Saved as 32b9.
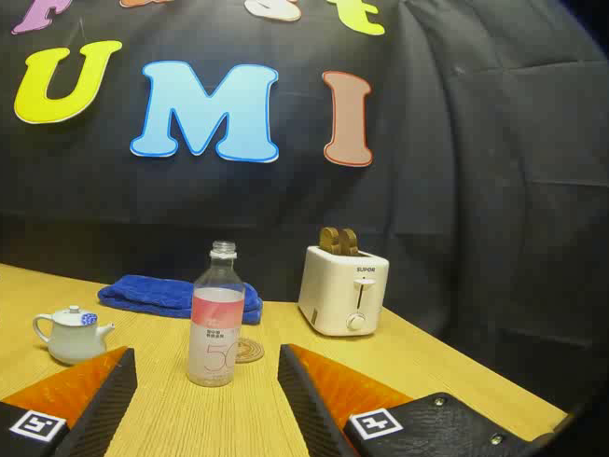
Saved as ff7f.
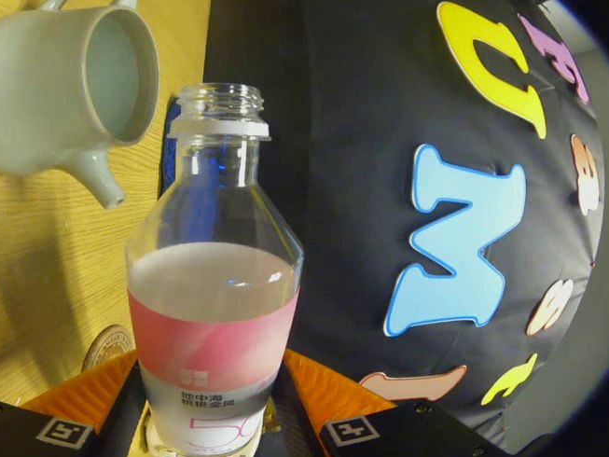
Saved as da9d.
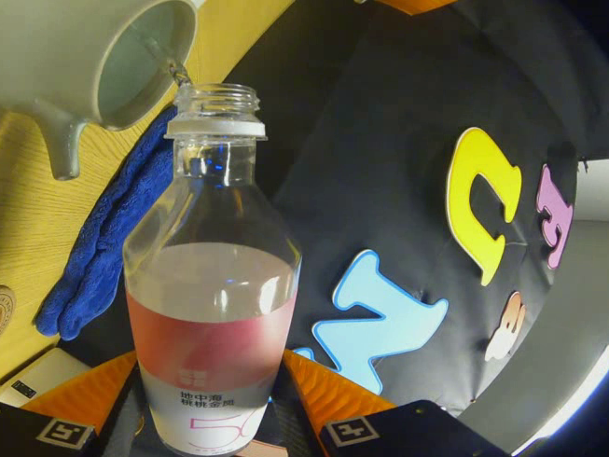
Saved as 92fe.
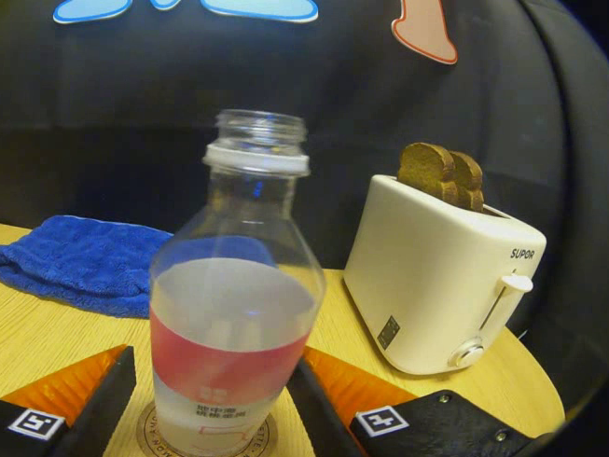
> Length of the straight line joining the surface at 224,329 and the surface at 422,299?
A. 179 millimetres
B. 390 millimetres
A
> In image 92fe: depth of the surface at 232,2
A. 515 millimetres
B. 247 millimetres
B
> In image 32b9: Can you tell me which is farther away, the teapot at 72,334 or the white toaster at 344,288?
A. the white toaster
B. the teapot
A
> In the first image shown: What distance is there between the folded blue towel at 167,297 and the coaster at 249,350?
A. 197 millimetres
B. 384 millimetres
A
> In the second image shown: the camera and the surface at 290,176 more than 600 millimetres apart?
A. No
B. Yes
A
